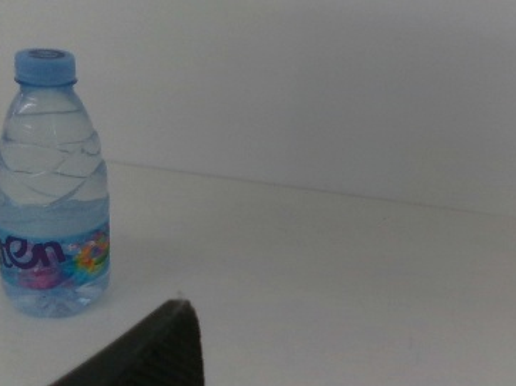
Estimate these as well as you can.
axial distance tip to the bottle near (49, 183): 25.2 cm.
the blue cap near (46, 64) ahead of fingertips along the gripper's pointing direction: 26.2 cm.
gripper line-up move for the blue cap near (46, 64): Left: 18.7 cm and up: 0.7 cm.
side offset from the fingertips to the bottle near (49, 183): Left: 19.1 cm.
